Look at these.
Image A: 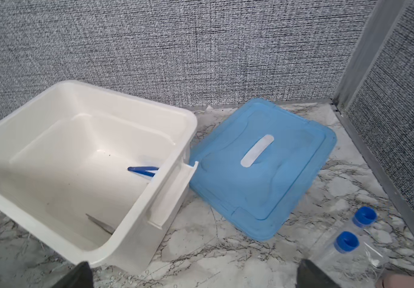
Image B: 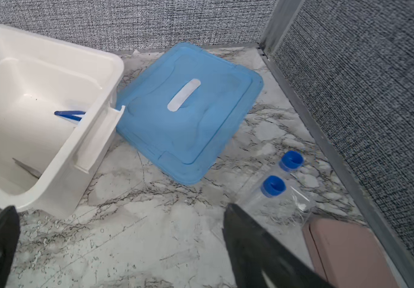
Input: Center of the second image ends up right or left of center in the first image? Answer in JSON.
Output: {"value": "right"}
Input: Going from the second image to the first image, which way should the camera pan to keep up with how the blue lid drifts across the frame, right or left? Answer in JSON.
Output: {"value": "right"}
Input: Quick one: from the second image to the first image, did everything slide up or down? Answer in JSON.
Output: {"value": "down"}
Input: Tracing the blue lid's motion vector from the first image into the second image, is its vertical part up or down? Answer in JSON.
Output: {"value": "up"}
